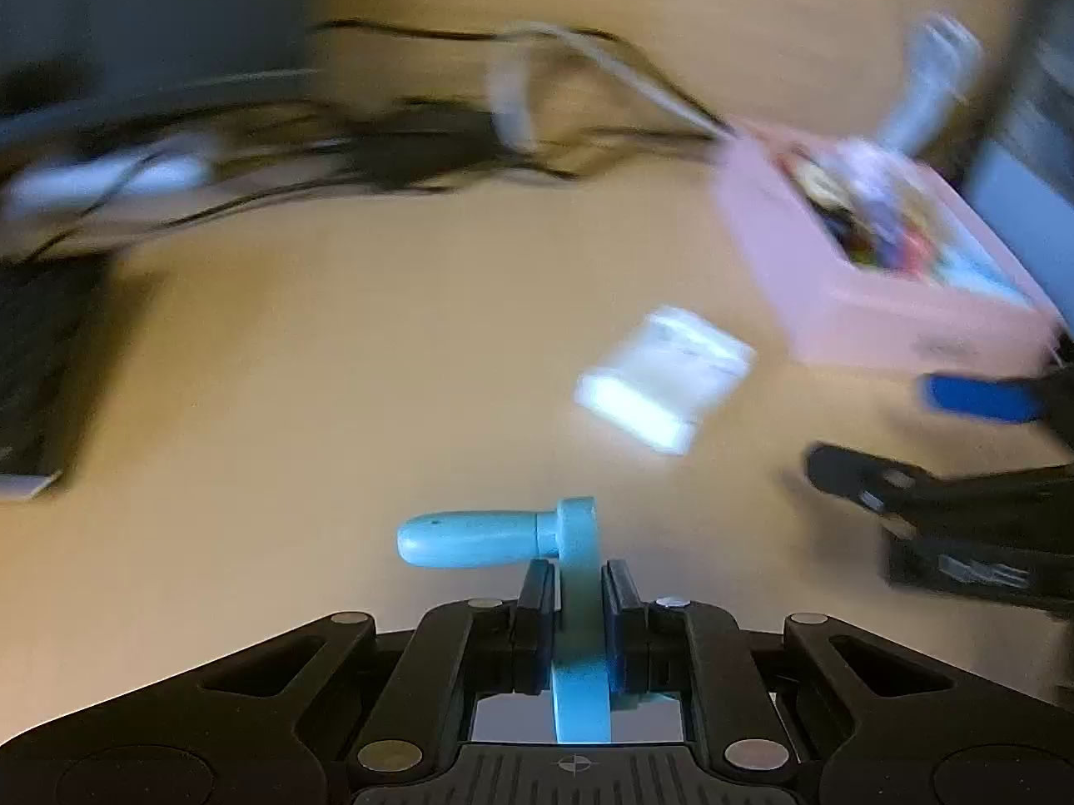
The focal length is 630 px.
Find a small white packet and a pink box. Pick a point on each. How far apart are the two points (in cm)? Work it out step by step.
Small white packet: pixel (667, 379), depth ≈ 28.4 cm
Pink box: pixel (862, 291), depth ≈ 30.1 cm
Difference in the image plane ≈ 12.1 cm
Depth difference = 30.1 − 28.4 = 1.7 cm
Distance = √(difference in the image plane² + depth difference²) = √(12.1² + 1.7²) = 12.2 cm
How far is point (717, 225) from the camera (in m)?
0.424
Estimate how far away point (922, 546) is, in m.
0.173
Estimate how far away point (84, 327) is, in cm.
21.6
